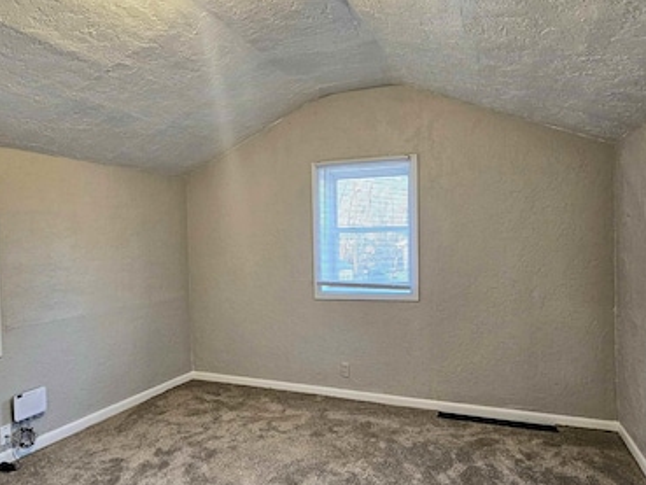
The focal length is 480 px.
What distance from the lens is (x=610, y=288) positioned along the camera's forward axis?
11.5 feet

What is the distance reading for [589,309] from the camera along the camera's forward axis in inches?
139

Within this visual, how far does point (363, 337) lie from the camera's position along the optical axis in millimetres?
4022

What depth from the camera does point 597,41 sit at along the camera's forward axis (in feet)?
6.44

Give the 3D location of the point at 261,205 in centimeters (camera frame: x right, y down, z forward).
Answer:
(-56, -33, 428)

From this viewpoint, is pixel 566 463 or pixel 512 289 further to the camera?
pixel 512 289

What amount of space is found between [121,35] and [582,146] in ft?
9.98

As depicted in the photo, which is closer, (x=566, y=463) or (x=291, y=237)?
(x=566, y=463)

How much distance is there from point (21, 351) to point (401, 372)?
9.06 ft

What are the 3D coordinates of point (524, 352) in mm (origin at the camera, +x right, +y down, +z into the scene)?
(1462, 813, 3656)

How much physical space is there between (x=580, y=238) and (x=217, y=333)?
3087 mm

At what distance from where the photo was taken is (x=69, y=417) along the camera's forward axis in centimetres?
329

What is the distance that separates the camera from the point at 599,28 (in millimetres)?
1856

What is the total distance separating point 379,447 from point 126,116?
8.77 ft

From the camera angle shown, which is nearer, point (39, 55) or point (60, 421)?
point (39, 55)

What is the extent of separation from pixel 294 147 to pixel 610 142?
7.61 feet

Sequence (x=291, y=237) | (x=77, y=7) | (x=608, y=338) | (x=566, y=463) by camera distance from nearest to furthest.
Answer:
(x=77, y=7) → (x=566, y=463) → (x=608, y=338) → (x=291, y=237)

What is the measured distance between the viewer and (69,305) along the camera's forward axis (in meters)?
3.32

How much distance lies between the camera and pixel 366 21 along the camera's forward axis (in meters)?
2.42

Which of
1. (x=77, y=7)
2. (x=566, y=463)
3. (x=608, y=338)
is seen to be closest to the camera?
(x=77, y=7)

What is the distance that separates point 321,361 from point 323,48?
8.31 ft

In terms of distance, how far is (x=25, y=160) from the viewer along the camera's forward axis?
3013 mm

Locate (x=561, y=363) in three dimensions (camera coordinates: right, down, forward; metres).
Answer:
(1.69, 0.87, 3.59)
